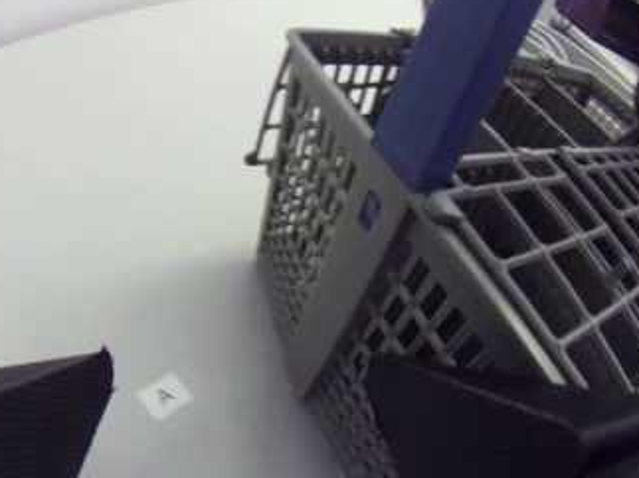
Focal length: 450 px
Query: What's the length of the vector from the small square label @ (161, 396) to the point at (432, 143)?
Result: 14.0 centimeters
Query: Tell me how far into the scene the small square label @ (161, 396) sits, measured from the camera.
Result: 16.4 centimeters
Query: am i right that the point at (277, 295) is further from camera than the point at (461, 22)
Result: yes
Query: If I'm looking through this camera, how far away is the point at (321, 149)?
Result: 13.7 centimeters
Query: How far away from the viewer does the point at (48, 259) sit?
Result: 18.9 centimeters
